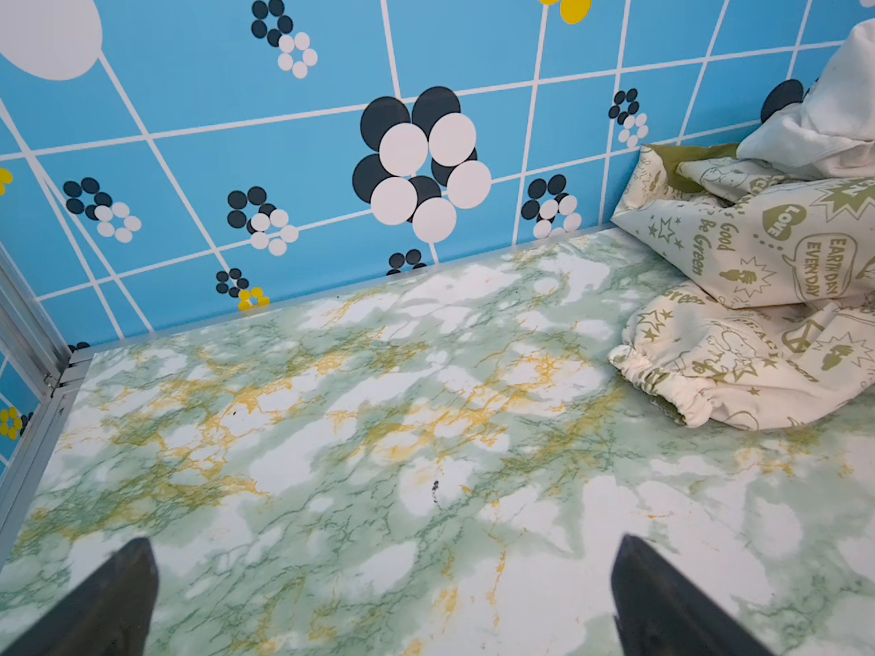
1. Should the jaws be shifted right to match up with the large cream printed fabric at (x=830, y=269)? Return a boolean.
true
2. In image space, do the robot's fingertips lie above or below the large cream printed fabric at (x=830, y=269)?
below
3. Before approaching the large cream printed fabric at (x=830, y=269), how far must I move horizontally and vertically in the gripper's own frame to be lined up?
right: 34.9 cm, down: 5.4 cm
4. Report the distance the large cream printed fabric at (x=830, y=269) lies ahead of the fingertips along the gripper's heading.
about 25.9 cm
